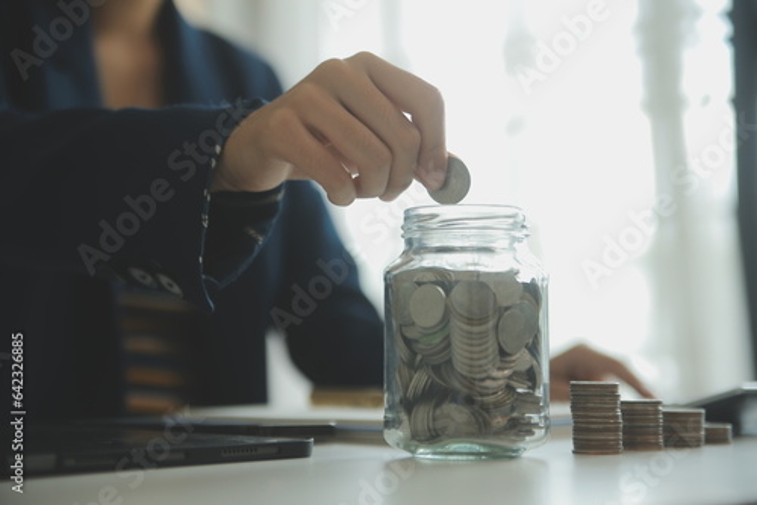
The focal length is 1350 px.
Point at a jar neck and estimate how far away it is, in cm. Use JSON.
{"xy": [465, 227], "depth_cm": 66.2}
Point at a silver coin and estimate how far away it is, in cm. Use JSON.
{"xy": [518, 327], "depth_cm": 63.8}
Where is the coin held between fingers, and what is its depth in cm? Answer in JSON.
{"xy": [453, 183], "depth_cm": 68.2}
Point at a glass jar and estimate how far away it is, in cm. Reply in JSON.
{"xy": [467, 336], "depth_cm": 62.7}
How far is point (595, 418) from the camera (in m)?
0.680
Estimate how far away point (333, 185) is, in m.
0.701
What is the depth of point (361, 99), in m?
0.685
